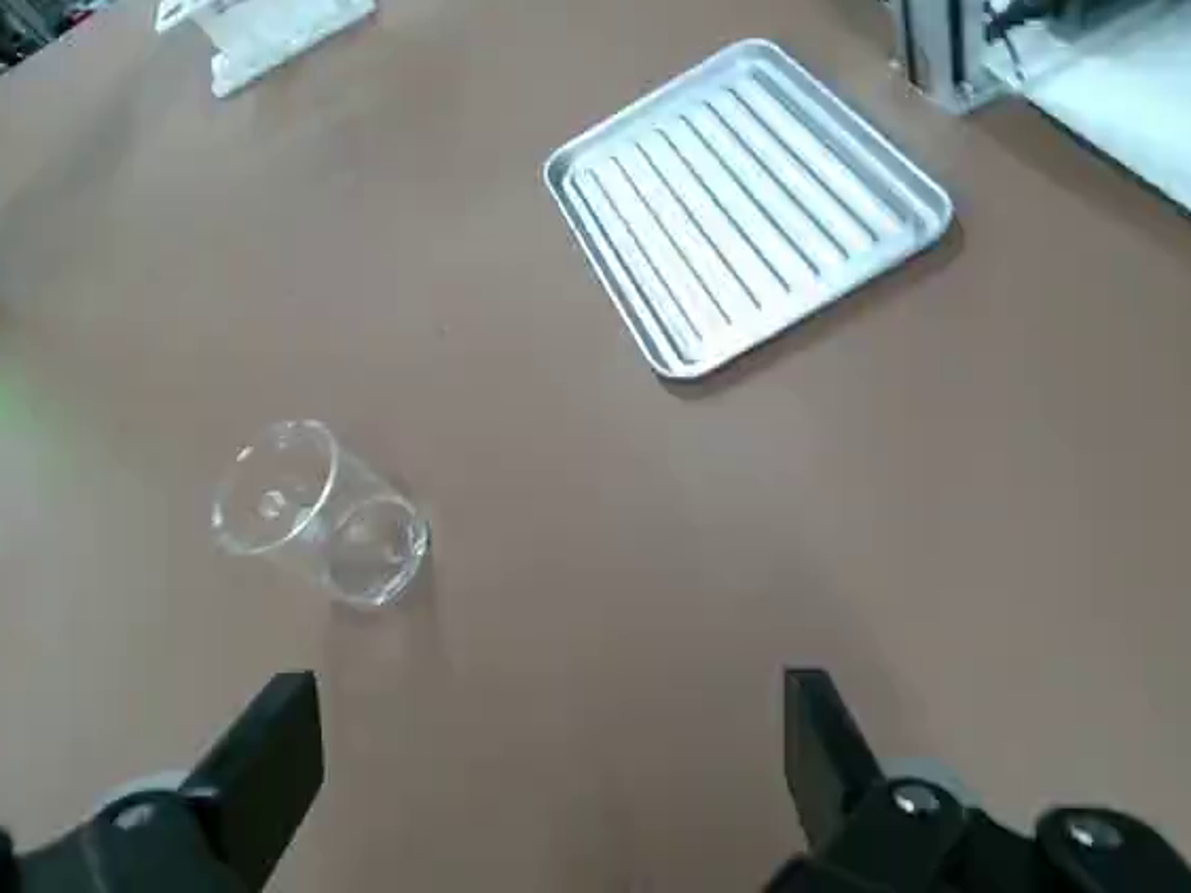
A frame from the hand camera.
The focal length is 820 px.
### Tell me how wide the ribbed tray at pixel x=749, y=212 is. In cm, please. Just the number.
20.3

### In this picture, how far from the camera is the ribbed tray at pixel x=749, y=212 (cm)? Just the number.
53.8

